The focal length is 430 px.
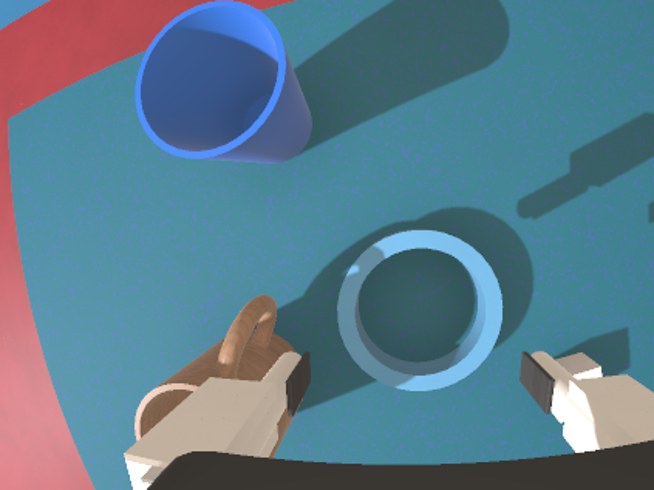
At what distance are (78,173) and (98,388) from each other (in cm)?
17.1

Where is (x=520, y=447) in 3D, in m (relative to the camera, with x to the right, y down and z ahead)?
(0.133, 0.145, 0.257)

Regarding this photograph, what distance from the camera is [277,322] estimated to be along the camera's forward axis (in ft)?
0.911

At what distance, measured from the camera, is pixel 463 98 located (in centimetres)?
24.9

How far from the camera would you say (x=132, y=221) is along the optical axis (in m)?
0.291

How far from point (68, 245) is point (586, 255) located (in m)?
0.380

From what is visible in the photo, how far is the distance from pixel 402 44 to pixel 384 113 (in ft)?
0.162

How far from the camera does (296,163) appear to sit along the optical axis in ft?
0.881

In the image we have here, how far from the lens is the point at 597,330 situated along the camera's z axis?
0.244 m

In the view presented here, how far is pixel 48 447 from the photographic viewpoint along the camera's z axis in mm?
327

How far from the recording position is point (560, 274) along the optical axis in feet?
0.808

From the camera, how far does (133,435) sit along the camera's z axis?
12.03 inches

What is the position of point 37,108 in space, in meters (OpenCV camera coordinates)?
(-0.254, -0.114, 0.302)
